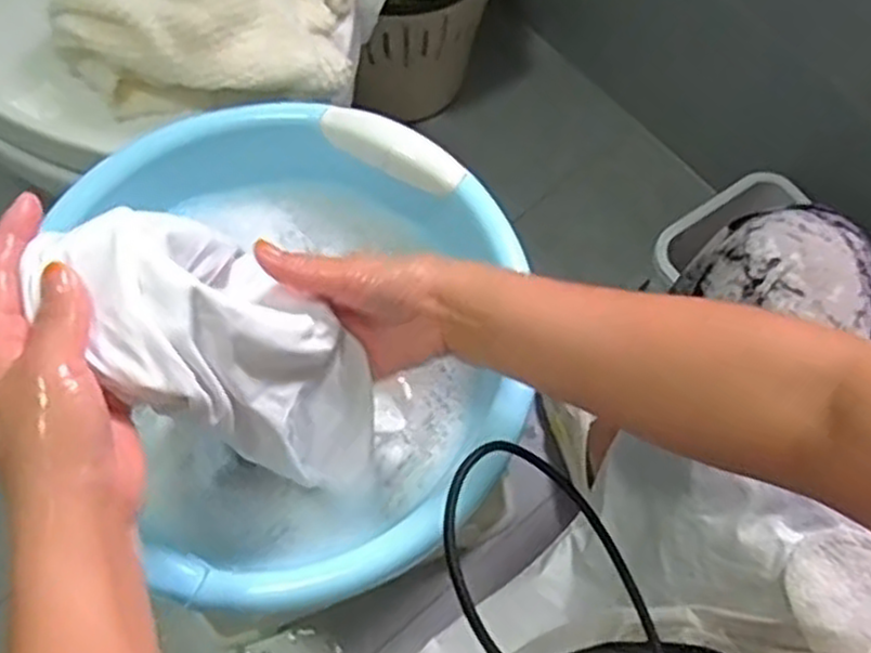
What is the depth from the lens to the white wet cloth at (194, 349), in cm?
45.2
